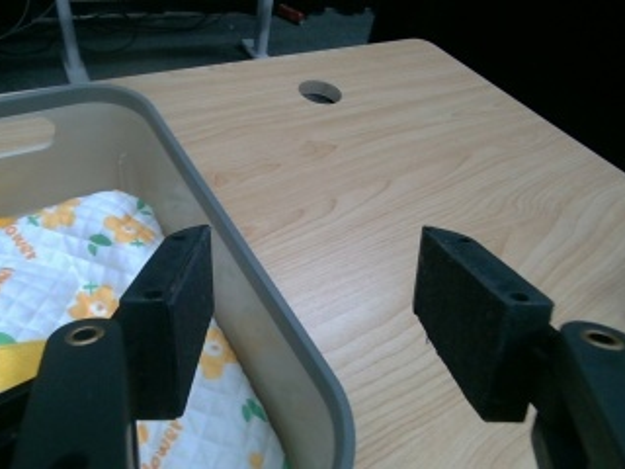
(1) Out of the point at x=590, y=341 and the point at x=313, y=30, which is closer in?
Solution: It looks like the point at x=590, y=341 is nearer.
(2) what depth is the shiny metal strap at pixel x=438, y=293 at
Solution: I'd need a view that shows the shiny metal strap, and this one doesn't.
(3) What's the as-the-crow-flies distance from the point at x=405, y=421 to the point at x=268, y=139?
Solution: approx 26.5 cm
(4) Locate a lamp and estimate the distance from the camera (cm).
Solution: I can't spot any lamp.
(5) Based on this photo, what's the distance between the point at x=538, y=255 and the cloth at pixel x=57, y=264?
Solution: Close to 36.2 cm.
